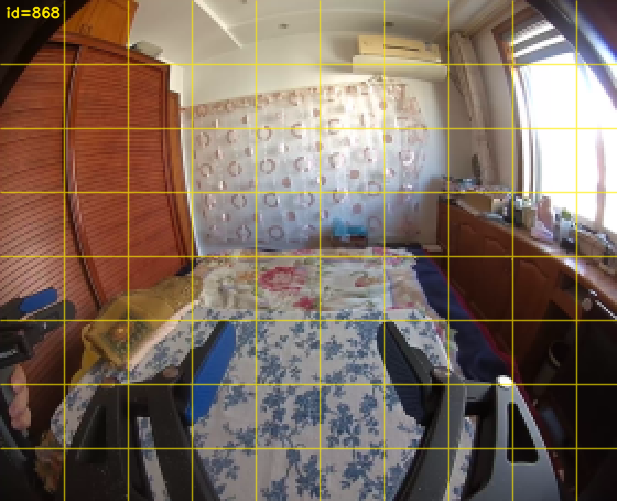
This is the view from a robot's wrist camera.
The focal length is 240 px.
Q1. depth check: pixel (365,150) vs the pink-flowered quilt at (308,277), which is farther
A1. Pixel (365,150).

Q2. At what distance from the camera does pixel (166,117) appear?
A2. 1.01 m.

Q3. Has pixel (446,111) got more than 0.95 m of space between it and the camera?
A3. Yep.

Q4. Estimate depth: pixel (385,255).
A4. 1.41 m.

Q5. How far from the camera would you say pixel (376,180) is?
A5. 1.93 m.

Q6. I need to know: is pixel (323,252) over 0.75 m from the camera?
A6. Yep.

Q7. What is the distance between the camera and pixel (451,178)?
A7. 1.71 m.

